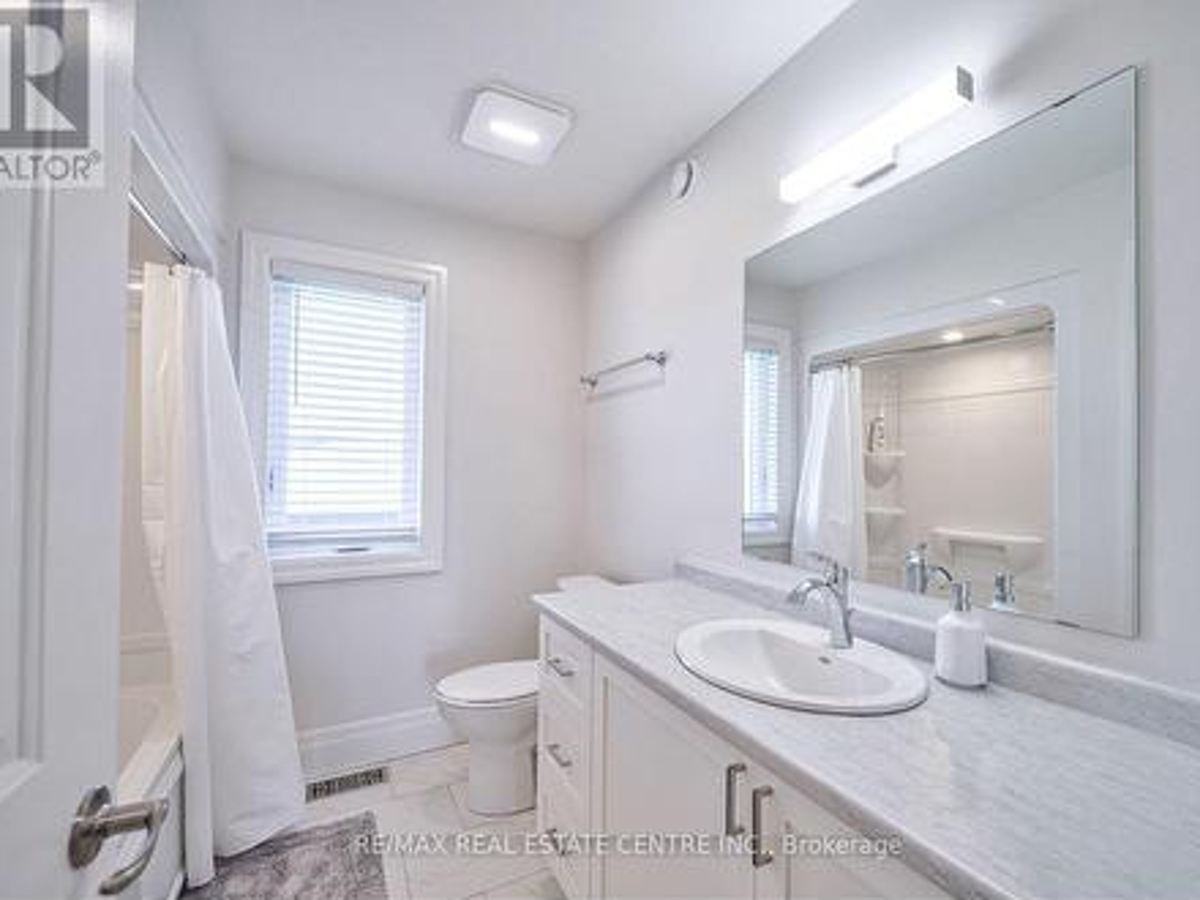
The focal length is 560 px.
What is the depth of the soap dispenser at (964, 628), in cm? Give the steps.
Opposite edges: (961, 581), (960, 688)
True size ≈ 19.9 cm
Size in the image = √((961 − 960)² + (688 − 581)²) = 107 px
Depth = focal length × true size / size in the image = 560 × 19.9 / 107 = 104.1 cm
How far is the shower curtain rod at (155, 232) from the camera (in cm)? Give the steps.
Opposite edges: (127, 197), (186, 264)
True size ≈ 23.7 cm
Size in the image = √((186 − 127)² + (264 − 197)²) = 89 px
Depth = focal length × true size / size in the image = 560 × 23.7 / 89 = 149.1 cm
